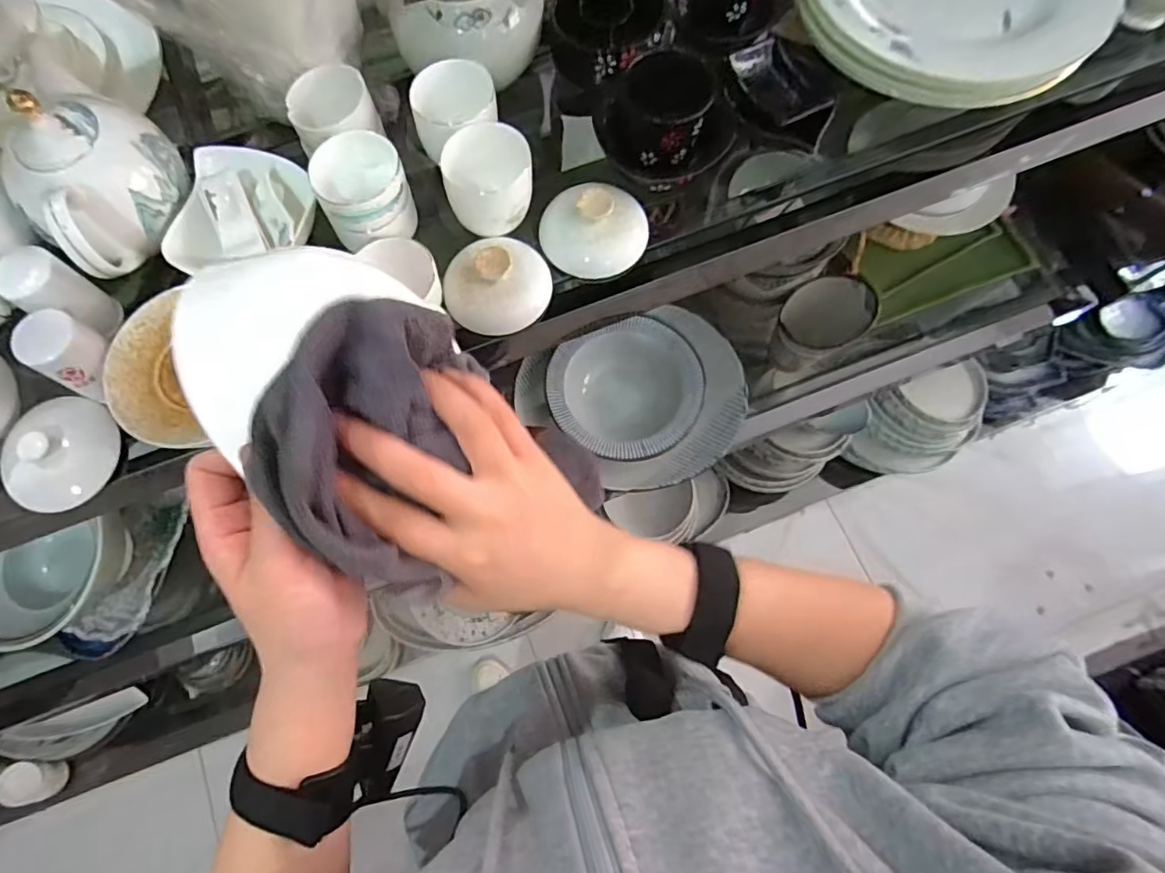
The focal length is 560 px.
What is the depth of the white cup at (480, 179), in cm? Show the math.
Endpoints: (486, 121), (486, 238)
Physical span: about 9.7 cm
Span in the image = 238 - 121 = 117 px
Distance from the camera = focal length * physical span / span in the image = 560 * 9.7 / 117 = 46.4 cm
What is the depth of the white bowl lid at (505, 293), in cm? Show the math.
Endpoints: (443, 287), (553, 287)
Physical span: about 9.4 cm
Span in the image = 553 - 443 = 110 px
Distance from the camera = focal length * physical span / span in the image = 560 * 9.4 / 110 = 47.9 cm
